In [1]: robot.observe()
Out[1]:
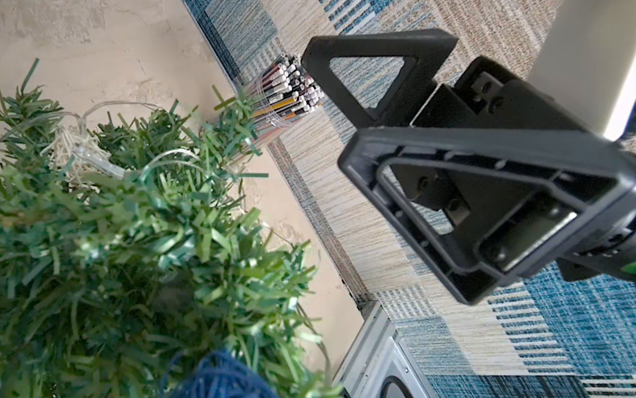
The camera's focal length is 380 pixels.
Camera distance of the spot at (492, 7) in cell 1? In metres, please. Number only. 0.56
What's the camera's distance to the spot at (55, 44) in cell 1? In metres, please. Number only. 0.45
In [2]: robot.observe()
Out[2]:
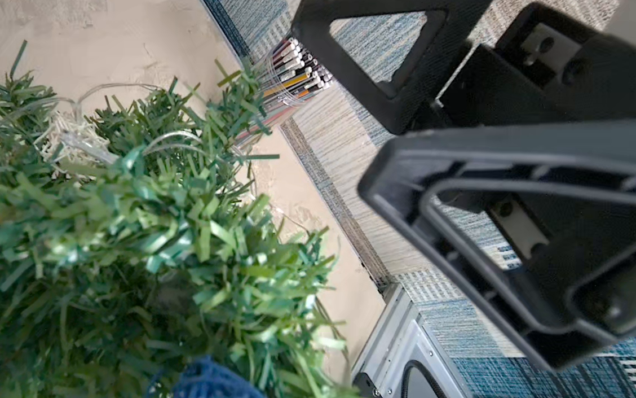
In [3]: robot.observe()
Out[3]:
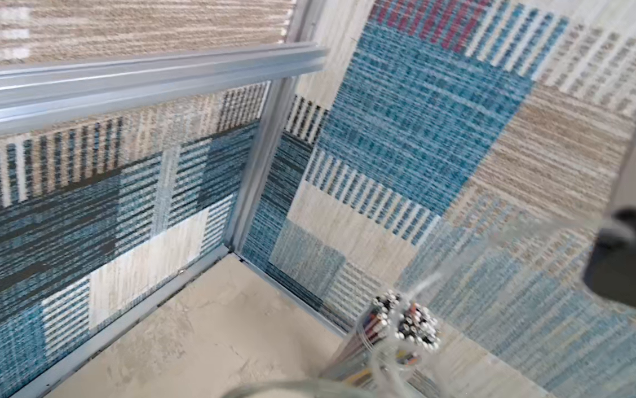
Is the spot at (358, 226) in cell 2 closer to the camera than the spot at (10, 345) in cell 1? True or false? false
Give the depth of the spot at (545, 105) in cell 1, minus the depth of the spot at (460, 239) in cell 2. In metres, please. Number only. 0.09
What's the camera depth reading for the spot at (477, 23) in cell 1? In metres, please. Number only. 0.58
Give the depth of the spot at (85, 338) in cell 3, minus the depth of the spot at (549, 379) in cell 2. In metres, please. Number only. -0.28
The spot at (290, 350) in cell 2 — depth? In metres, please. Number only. 0.10
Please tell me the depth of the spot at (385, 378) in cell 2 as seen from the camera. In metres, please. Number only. 0.68
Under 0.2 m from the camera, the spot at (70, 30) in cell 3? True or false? false
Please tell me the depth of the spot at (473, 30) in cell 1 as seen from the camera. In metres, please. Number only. 0.58
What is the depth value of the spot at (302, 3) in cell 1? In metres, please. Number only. 0.65
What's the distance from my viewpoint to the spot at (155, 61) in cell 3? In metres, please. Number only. 0.32
